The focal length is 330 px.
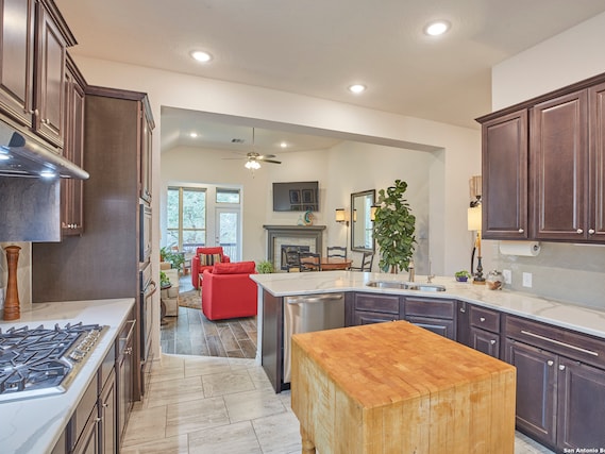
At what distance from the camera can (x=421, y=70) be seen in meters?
3.30

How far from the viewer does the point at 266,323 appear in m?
3.33

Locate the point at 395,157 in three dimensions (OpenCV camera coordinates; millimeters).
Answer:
(1775, -1322, 6293)

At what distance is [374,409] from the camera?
111 cm

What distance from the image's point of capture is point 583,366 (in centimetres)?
188

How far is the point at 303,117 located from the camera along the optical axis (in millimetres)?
4006

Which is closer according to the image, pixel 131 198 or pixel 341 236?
pixel 131 198

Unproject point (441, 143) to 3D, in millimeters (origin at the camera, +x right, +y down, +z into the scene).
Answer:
(2062, -1241, 4835)

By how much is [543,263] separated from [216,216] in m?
8.76

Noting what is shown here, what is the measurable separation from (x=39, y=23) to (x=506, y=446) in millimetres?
2710

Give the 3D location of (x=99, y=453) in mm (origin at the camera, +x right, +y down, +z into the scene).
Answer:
(-882, 986, 1482)

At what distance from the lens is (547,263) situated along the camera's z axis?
2685 mm

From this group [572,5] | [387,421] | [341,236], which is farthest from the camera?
[341,236]

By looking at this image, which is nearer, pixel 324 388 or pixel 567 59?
pixel 324 388

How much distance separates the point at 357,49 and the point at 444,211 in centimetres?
281

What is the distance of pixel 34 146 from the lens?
1101 millimetres

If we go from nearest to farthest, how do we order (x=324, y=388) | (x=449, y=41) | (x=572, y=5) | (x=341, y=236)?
(x=324, y=388)
(x=572, y=5)
(x=449, y=41)
(x=341, y=236)

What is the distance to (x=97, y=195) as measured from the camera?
250 centimetres

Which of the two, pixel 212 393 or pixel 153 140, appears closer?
pixel 212 393

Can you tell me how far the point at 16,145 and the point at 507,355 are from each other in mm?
2918

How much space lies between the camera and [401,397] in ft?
3.83

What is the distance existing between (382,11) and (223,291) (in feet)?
13.6

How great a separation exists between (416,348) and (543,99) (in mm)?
2133
